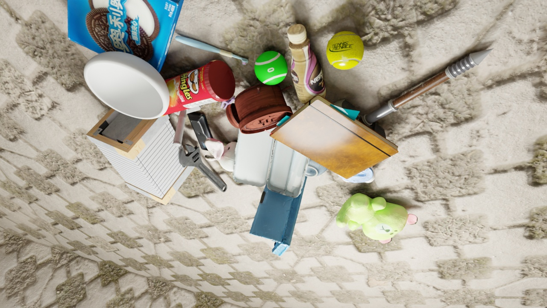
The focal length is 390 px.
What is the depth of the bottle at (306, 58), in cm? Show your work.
Edges: (292, 24), (313, 97)
Actual size across the view ≈ 14.3 cm
Size in the image = √((313 - 292)² + (97 - 24)²) = 76 px
Distance = focal length · actual size / size in the image = 390 · 14.3 / 76 = 73.4 cm
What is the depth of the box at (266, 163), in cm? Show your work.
Edges: (234, 150), (306, 169)
Actual size across the view ≈ 18.5 cm
Size in the image = √((306 - 234)² + (169 - 150)²) = 74 px
Distance = focal length · actual size / size in the image = 390 · 18.5 / 74 = 97.5 cm
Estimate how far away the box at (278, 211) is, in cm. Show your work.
Edges: (304, 178), (283, 253)
Actual size across the view ≈ 21.1 cm
Size in the image = √((304 - 283)² + (253 - 178)²) = 78 px
Distance = focal length · actual size / size in the image = 390 · 21.1 / 78 = 105.5 cm
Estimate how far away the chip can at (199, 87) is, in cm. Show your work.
Edges: (168, 92), (234, 77)
Actual size across the view ≈ 15.0 cm
Size in the image = √((234 - 168)² + (92 - 77)²) = 68 px
Distance = focal length · actual size / size in the image = 390 · 15.0 / 68 = 86.0 cm
